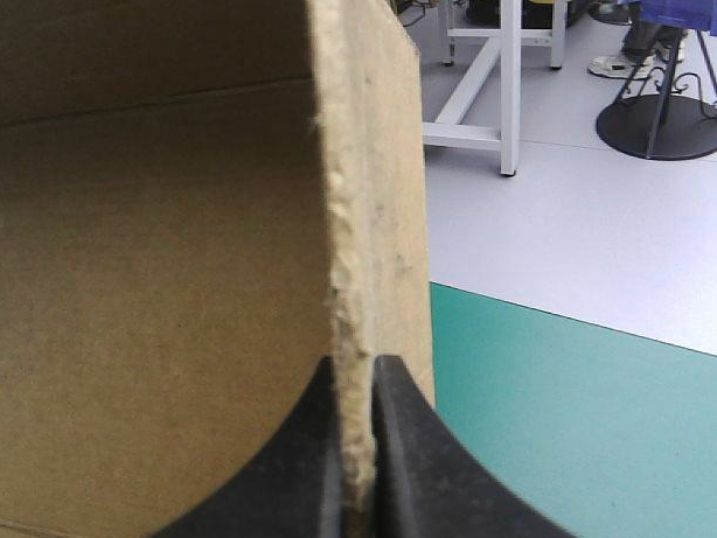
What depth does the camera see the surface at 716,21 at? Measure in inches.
83.0 in
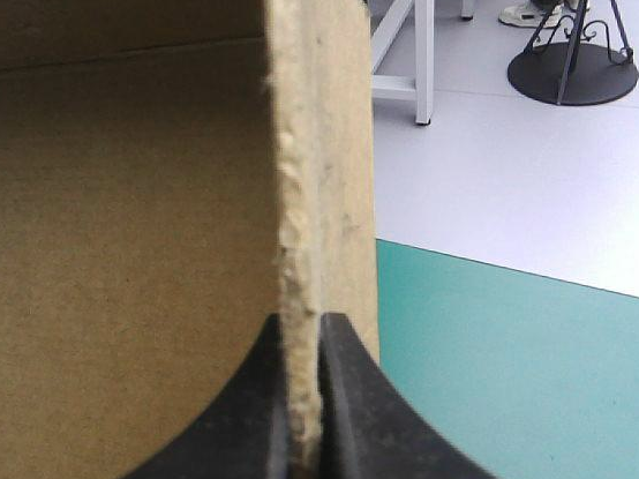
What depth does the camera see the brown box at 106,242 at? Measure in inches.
9.6 in
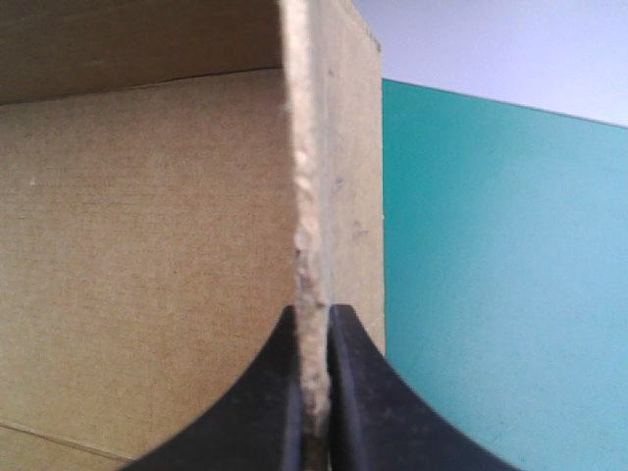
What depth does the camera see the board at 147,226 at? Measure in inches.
9.4 in
